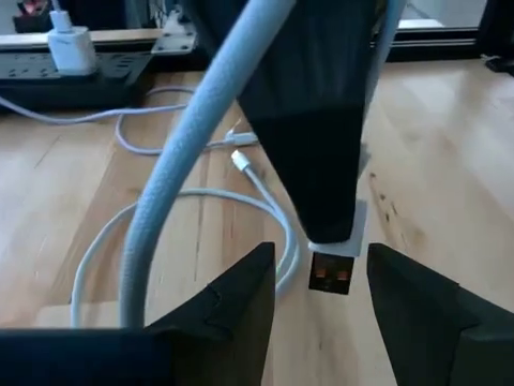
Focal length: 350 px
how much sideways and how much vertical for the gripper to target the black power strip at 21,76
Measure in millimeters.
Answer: 280 mm left and 50 mm up should do it.
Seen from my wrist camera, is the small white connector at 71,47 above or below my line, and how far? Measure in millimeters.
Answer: 76 mm up in the wrist view.
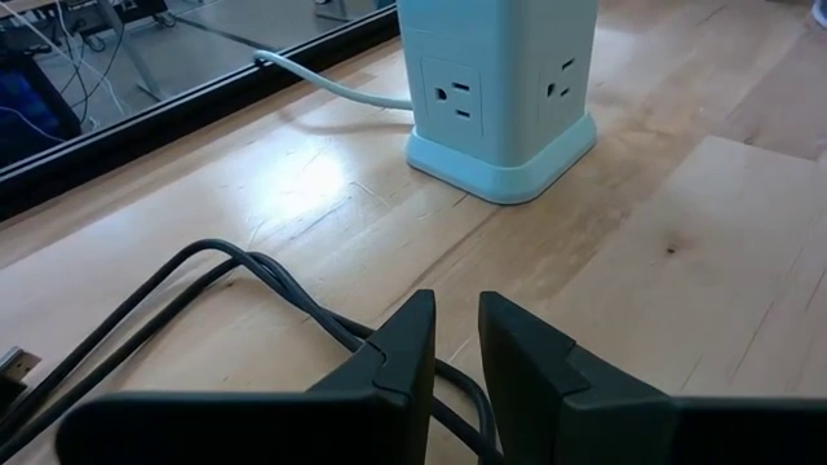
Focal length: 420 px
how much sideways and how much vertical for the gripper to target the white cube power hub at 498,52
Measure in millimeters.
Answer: 20 mm right and 67 mm up should do it.
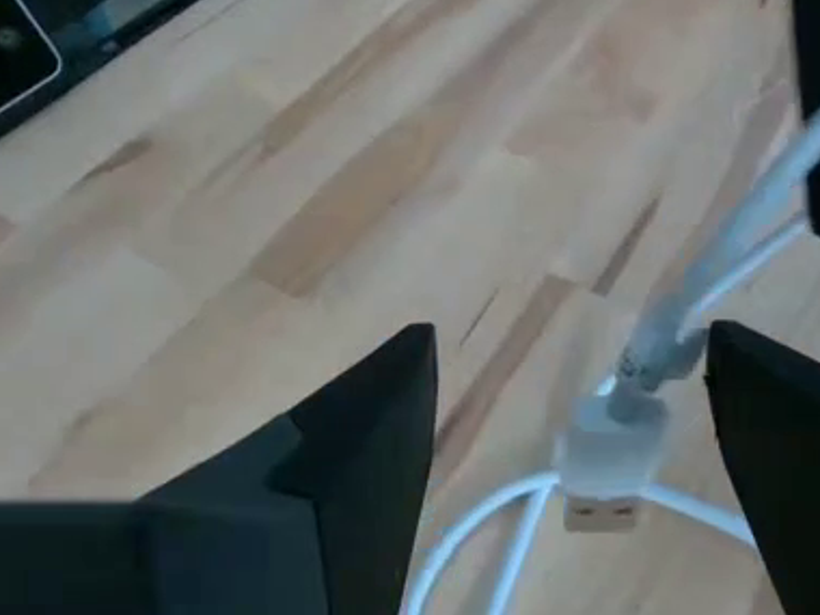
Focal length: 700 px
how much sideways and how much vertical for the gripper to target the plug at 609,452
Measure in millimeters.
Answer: 4 mm right and 11 mm down should do it.
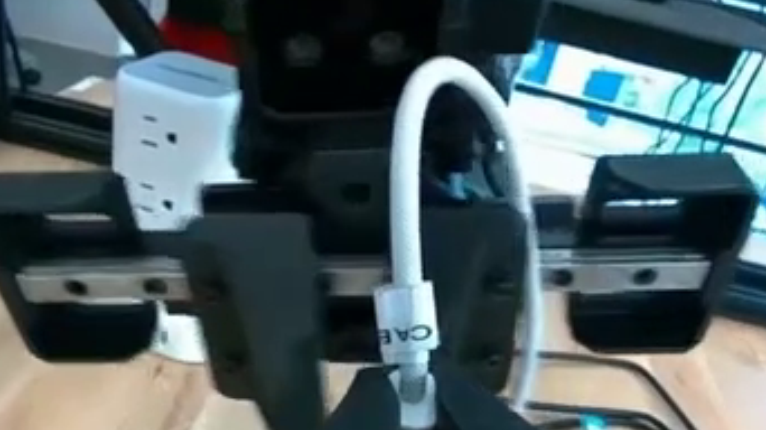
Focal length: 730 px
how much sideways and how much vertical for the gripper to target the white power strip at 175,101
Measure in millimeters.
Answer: 93 mm left and 14 mm up should do it.
